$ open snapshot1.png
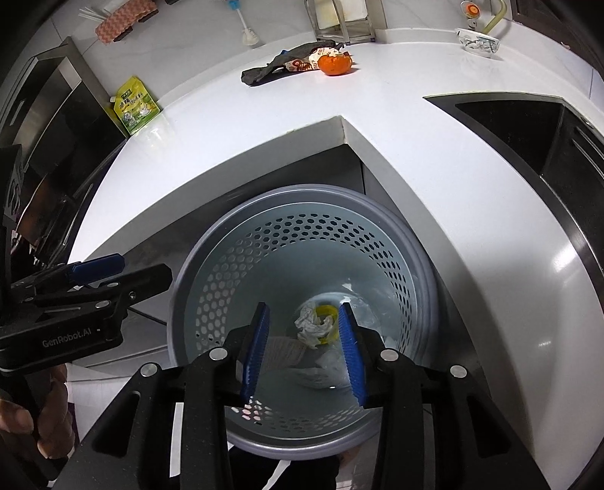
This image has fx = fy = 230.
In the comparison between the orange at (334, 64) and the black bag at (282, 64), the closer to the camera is the orange.
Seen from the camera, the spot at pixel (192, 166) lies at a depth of twenty-three centimetres.
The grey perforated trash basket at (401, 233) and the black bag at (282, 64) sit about thirty-three centimetres from each other.
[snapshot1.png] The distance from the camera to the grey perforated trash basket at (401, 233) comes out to eighteen centimetres.
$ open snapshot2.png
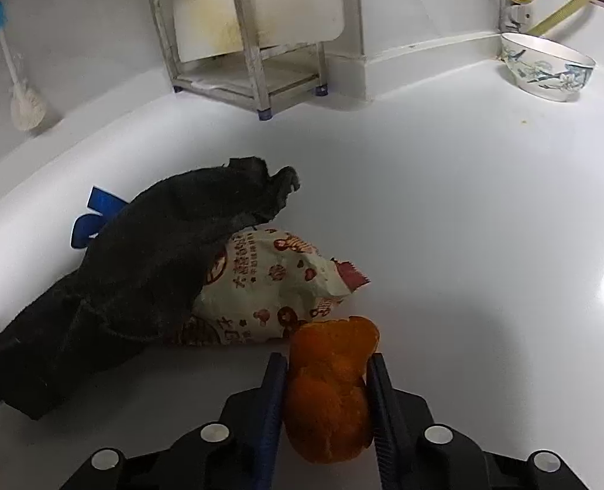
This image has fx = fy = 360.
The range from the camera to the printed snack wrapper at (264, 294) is fourteen centimetres.
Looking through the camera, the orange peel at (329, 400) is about nine centimetres away.
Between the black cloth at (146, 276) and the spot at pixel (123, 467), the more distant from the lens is the black cloth at (146, 276).
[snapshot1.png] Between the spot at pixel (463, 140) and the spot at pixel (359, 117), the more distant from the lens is the spot at pixel (359, 117).
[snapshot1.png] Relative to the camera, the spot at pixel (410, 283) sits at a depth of eighteen centimetres.
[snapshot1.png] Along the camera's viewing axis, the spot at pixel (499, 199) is eleven centimetres out.
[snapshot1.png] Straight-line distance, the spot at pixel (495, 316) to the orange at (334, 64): thirty-three centimetres.
